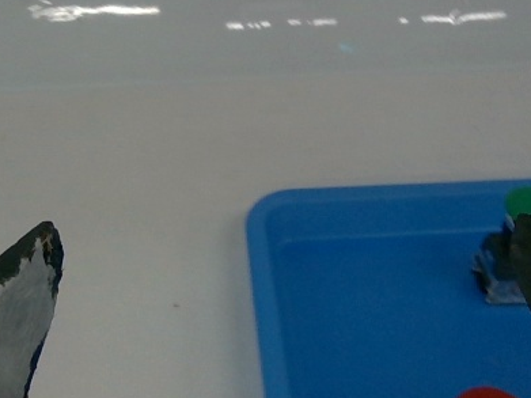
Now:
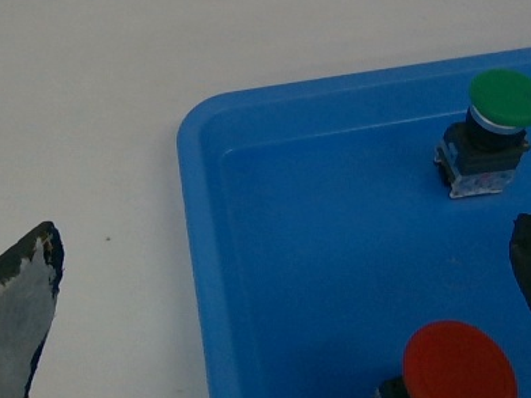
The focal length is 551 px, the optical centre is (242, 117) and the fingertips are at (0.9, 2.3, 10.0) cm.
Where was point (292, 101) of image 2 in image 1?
[348, 201]
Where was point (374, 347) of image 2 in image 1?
out of view
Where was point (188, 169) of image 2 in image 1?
[256, 247]
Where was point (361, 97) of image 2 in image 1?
[409, 204]
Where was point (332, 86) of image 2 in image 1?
[383, 192]
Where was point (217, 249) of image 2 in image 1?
[281, 319]
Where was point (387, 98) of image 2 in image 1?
[431, 208]
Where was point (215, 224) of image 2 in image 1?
[279, 298]
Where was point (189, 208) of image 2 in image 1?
[255, 284]
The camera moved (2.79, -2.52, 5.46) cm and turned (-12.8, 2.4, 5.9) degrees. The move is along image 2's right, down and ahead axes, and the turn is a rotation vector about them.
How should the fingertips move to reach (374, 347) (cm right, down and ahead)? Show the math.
Match in image 1: out of view, so can't triangulate
Depth ≈ 26.6 cm
Right of the camera = (x - centre x) · depth / focal length = (374 - 242) · 26.6 / 551 = 6.4 cm
Down from the camera = (y - centre y) · depth / focal length = (347 - 117) · 26.6 / 551 = 11.1 cm
From the fingertips = (right, down, depth) - fingertips = (6.4, 11.1, 26.6) - (0.9, 2.3, 10.0) = (5.5, 8.8, 16.6) cm
Is that point where the fingertips would close? no
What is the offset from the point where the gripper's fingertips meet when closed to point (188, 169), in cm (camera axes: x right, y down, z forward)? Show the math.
Match in image 1: (256, 247)
Lens distortion: small
With the camera's turn undone = (256, 247) rotated by (12.8, -2.4, -5.9) degrees = (239, 121)
Shift in x = 239 - 188 = 51 px
Pixels from centre = 239 - 242 = -3 px
Depth = (focal length · move right - pixels from centre · move ahead) / shift = (551 · 2.79 - (-3) · 5.46) / 51 = (1537.29 - (-16.38)) / 51 = 1553.67 / 51 = 30.5 cm
Right of the camera = (x - centre x) · depth / focal length = (188 - 242) · 30.5 / 551 = -3.0 cm
Down from the camera = (y - centre y) · depth / focal length = (169 - 117) · 30.5 / 551 = 2.9 cm
From the fingertips = (right, down, depth) - fingertips = (-3.0, 2.9, 30.5) - (0.9, 2.3, 10.0) = (-3.9, 0.6, 20.5) cm
Is that point where the fingertips would close? no
